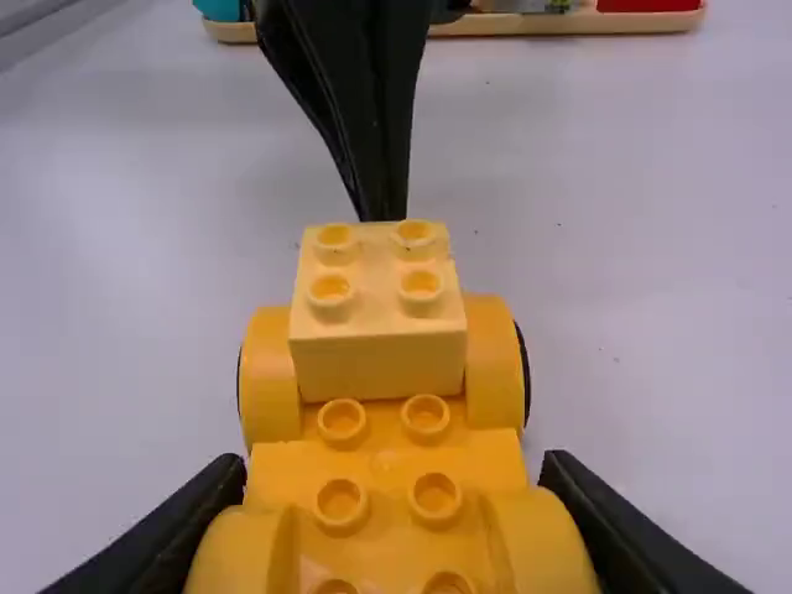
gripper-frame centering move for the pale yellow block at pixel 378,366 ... left: 0.4 cm, up: 2.3 cm
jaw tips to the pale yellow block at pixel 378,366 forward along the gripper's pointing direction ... 0.6 cm
